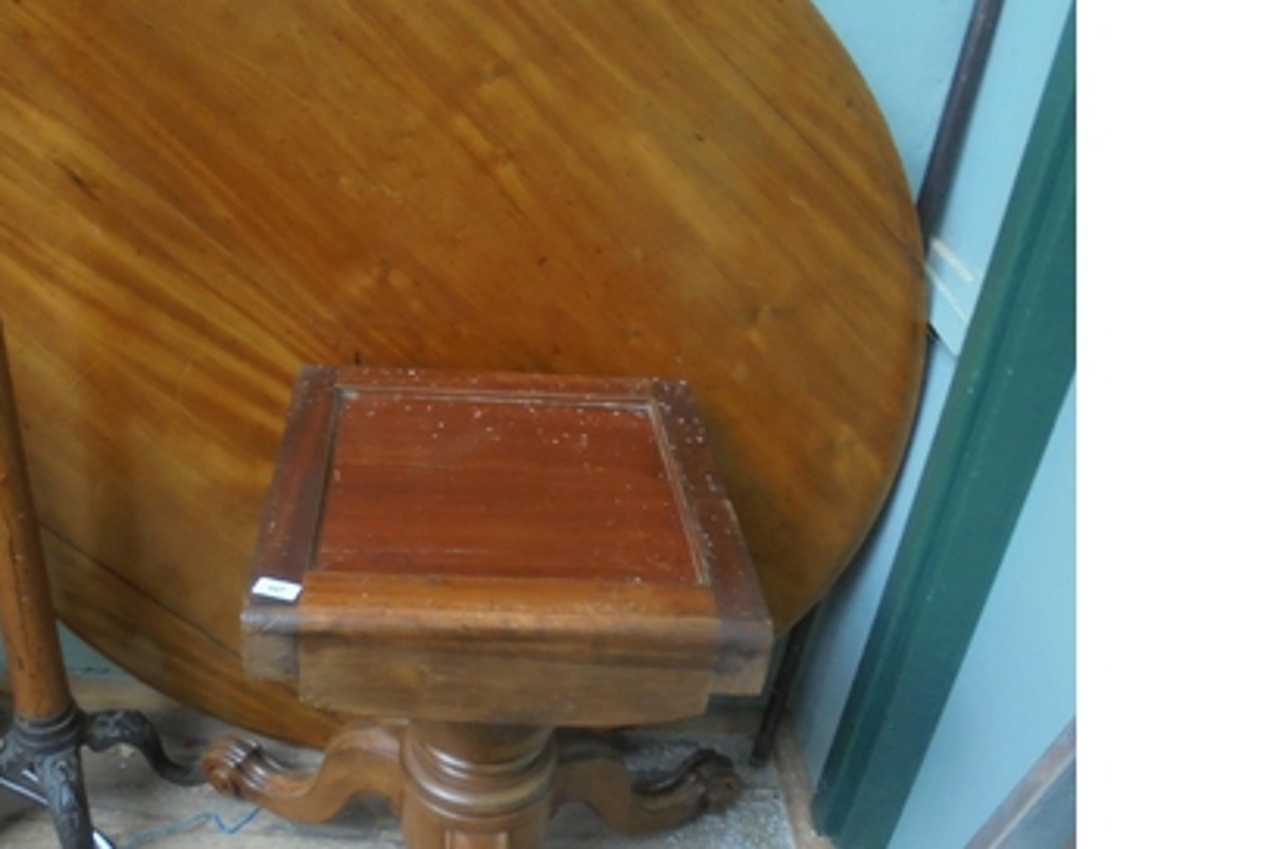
The scrolled foot at x=310, y=785 is how far from the camera, in feet? Number only.
Answer:
6.2
Give me the range from the camera to the black metal stand. (Unit: feet) Number only.
Answer:
5.8
What depth would a depth sensor at the camera report for the turned wooden pedestal, in feet? Number only.
Answer:
4.3
